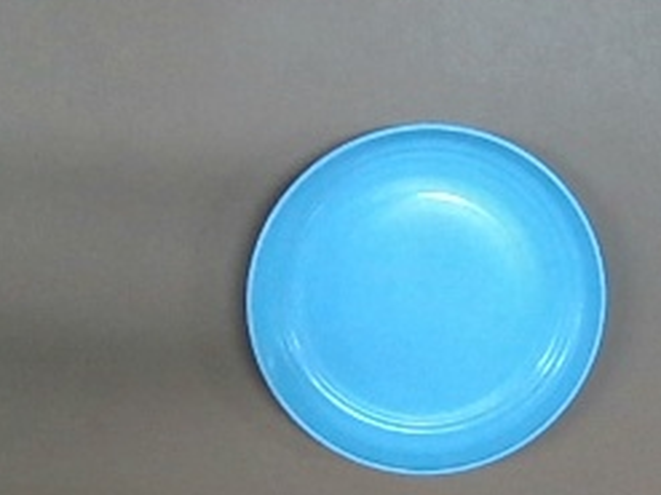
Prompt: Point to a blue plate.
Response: <429, 301>

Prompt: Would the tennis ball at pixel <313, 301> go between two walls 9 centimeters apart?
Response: not found

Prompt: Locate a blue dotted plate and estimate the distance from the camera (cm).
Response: not in frame

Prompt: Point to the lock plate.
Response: lock plate not visible

